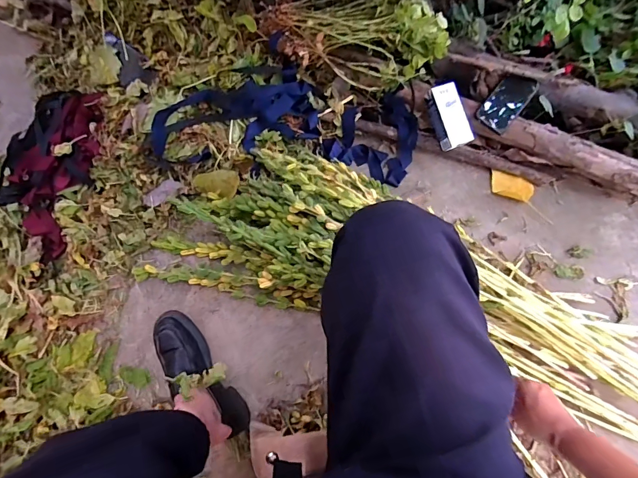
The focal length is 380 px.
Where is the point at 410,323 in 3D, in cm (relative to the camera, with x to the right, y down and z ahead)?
(7.8, 7.3, 32.7)

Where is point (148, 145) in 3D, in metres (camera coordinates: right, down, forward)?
(-0.327, -0.179, 0.706)

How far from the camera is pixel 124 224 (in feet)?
2.414

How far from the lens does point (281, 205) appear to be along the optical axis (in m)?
0.688

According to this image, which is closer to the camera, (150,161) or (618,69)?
(150,161)

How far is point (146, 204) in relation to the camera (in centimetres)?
72.7

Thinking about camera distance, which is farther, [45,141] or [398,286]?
[45,141]

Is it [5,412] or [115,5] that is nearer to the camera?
[5,412]

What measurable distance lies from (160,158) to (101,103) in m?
0.160

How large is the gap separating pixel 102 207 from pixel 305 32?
0.527m

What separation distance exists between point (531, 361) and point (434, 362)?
43.7 centimetres

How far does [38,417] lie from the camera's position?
620mm

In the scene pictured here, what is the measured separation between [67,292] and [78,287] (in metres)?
0.019

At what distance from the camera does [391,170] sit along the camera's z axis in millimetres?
835

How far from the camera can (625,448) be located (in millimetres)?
712

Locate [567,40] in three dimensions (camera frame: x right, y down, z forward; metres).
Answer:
(0.576, -0.462, 0.909)

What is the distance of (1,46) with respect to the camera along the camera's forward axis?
0.849m

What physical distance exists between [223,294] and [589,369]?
2.178ft

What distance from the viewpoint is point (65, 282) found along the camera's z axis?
702mm

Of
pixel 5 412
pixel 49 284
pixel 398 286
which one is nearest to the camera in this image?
pixel 398 286

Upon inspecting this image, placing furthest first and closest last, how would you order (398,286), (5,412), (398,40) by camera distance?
1. (398,40)
2. (5,412)
3. (398,286)

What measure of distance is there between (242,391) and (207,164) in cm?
45.0

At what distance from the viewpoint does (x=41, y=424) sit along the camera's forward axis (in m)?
0.616
